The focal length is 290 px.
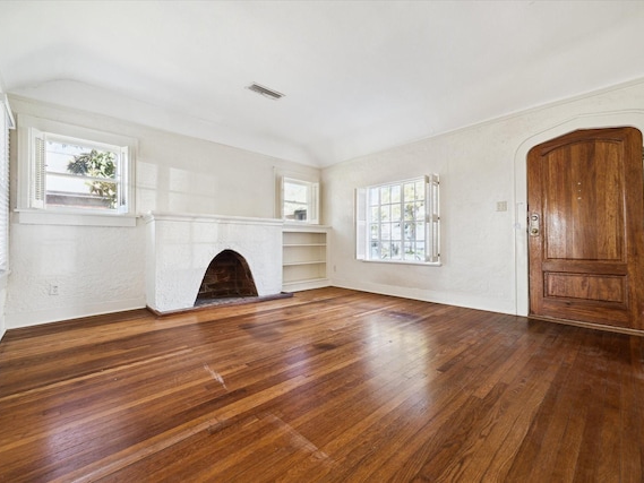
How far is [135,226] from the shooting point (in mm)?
3884

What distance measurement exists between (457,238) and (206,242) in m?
3.52

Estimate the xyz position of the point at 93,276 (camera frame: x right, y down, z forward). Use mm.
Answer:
(-2800, 430, 3597)

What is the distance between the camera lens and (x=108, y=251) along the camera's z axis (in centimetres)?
370

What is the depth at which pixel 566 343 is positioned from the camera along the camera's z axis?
2.56 m

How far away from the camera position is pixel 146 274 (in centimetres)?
397

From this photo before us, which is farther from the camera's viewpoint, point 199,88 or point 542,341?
point 199,88

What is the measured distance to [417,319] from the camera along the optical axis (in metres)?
3.37

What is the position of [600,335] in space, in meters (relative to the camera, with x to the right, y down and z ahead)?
(2.71, 0.92, 2.77)

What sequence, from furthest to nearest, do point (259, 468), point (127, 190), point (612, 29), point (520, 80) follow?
point (127, 190) > point (520, 80) > point (612, 29) > point (259, 468)

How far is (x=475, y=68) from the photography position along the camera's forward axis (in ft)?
10.1

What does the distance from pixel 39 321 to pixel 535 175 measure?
19.4 ft

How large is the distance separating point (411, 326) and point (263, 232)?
8.64 ft

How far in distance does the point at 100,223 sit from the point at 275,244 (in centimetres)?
229

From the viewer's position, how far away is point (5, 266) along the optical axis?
9.40 ft

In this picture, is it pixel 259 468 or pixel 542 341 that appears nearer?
pixel 259 468

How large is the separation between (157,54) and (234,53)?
2.51 feet

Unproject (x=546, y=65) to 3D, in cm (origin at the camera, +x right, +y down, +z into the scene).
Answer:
(235, -185, 298)

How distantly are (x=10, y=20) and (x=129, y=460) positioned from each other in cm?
330

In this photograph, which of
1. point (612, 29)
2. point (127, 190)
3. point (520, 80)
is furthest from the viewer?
point (127, 190)

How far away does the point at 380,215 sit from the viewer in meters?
5.10

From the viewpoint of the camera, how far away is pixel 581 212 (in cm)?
310

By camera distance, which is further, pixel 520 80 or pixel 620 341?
pixel 520 80
